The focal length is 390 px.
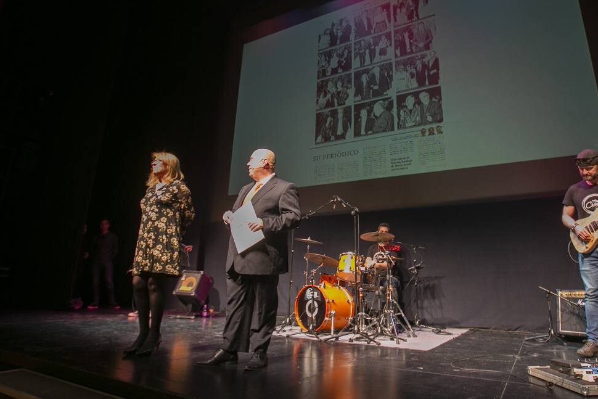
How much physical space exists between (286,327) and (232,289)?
250cm

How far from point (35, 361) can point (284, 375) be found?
5.00 feet

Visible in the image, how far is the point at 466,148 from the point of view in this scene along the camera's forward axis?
434 cm

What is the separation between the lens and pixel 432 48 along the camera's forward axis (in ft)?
15.5

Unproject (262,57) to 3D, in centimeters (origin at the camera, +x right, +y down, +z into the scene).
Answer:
(-61, -240, 649)

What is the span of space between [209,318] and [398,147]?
362cm

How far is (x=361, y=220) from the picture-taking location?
543 cm

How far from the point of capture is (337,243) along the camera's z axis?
18.5 feet

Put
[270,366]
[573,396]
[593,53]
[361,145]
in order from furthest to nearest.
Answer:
1. [361,145]
2. [593,53]
3. [270,366]
4. [573,396]

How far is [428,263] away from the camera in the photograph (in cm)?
494

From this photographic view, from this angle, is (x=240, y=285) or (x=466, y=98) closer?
(x=240, y=285)

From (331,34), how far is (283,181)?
3.92 metres

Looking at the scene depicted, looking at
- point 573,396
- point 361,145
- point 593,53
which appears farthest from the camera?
point 361,145

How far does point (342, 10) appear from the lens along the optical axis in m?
5.70

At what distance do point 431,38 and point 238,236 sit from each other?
386 centimetres

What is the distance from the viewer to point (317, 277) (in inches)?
223

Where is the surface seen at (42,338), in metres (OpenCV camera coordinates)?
(-2.07, 1.12, 3.42)

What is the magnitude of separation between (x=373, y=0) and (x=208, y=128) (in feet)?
11.6

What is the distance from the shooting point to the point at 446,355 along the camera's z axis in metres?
2.94

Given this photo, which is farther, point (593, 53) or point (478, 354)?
point (593, 53)

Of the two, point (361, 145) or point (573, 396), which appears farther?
point (361, 145)

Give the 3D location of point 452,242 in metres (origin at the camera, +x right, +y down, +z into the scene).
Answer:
(1.95, 0.54, 4.78)

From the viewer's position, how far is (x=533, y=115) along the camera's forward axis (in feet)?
13.0
